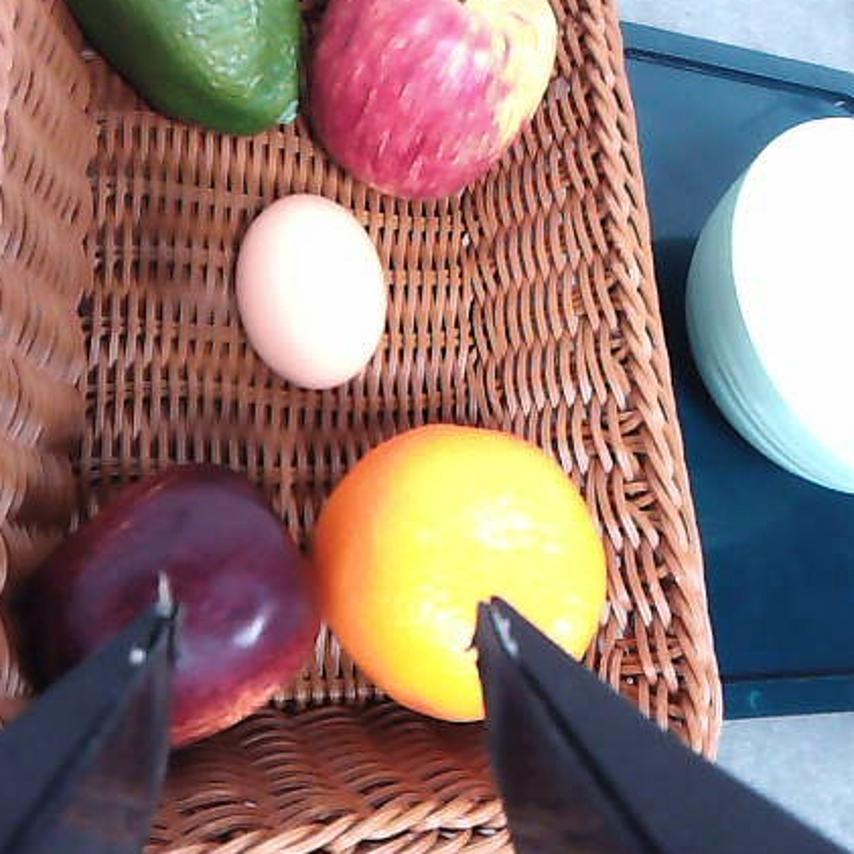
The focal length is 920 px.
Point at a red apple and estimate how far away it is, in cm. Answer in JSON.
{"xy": [437, 41], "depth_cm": 25.3}
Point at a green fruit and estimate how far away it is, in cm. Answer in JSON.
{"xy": [183, 3], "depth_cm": 25.3}
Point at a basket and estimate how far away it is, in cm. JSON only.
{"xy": [94, 362], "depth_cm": 27.0}
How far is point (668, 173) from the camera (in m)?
0.376
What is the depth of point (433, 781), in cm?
22.8
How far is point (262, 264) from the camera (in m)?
0.262
